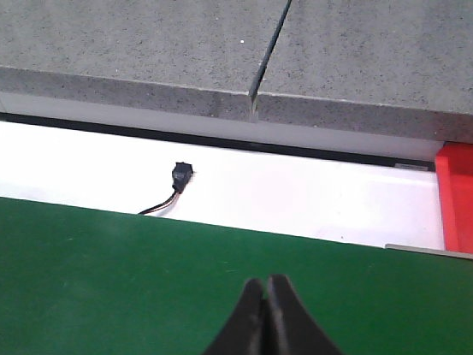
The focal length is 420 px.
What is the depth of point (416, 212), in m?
0.470
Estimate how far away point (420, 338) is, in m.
0.306
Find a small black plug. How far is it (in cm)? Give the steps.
Location: (182, 173)
Edges: (174, 190), (186, 163)
Apparent size = sqrt((186 - 174)^2 + (190 - 163)^2) = 30 px
Physical size: about 3.7 cm
Depth = focal length * physical size / apparent size = 420 * 3.7 / 30 = 51.8 cm
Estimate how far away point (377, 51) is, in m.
0.523
